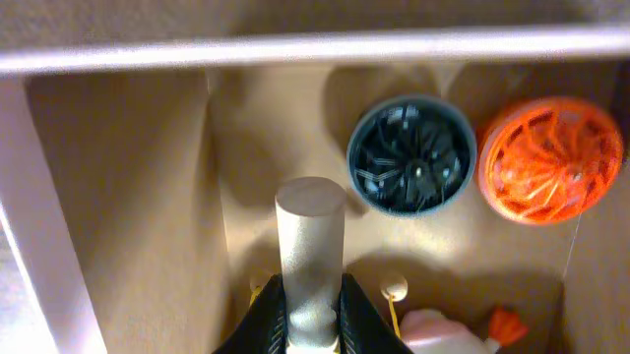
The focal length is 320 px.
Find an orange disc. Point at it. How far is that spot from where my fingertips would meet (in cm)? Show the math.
Where the fingertips would meet: at (313, 290), depth ≈ 9.5 cm
Orange disc: at (552, 143), depth ≈ 12.9 cm
Forward = object depth - fingertip depth = 12.9 - 9.5 = 3.4 cm
Right of the fingertips ≈ 9.7 cm
Down from the fingertips ≈ -4.8 cm
Straight-line distance = sqrt(forward^2 + right^2 + down^2) = sqrt(3.4^2 + 9.7^2 + (-4.8)^2) = 11.3 cm
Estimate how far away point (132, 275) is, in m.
0.101
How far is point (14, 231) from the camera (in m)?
0.066
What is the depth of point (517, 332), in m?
0.169
